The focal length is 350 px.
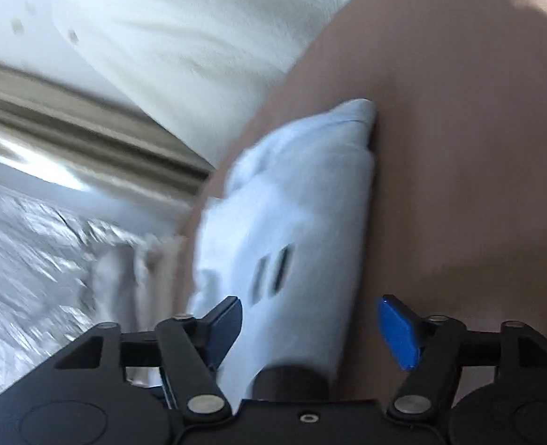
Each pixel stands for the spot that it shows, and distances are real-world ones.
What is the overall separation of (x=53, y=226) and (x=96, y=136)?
37.9 cm

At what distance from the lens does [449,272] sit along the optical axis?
0.14 m

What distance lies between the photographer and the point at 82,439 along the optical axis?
4.2cm

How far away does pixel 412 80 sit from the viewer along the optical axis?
0.667 feet

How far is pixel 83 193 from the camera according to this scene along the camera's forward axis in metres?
1.18

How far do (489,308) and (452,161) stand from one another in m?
0.08

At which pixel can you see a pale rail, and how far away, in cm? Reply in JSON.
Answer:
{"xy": [55, 119], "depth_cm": 112.1}

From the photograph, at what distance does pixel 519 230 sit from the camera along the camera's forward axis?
0.370 ft

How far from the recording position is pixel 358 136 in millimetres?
216

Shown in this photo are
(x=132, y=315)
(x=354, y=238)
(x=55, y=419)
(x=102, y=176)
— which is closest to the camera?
(x=55, y=419)

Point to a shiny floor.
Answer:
(8, 226)

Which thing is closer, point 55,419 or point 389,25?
point 55,419

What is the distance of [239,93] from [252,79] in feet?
0.18

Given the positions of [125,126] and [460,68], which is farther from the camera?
[125,126]

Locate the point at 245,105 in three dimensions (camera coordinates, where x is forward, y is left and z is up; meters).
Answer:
(0.691, 0.062, 0.244)

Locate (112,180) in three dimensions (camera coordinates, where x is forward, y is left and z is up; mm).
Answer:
(1127, 577, 148)

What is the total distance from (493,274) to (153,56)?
2.301ft

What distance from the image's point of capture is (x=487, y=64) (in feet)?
0.47

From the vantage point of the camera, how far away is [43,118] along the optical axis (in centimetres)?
110.4
